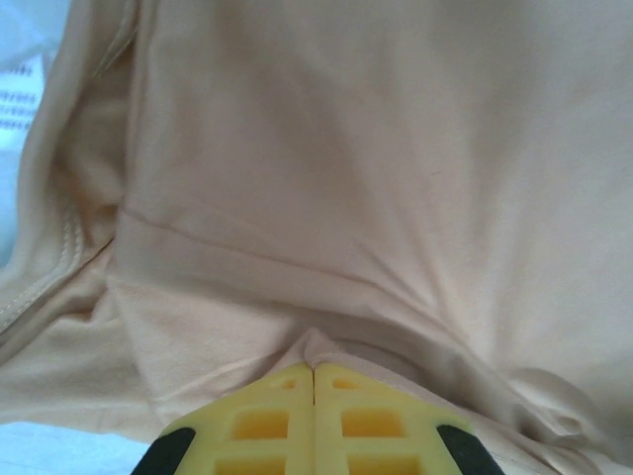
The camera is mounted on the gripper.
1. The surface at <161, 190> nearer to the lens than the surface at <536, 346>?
yes
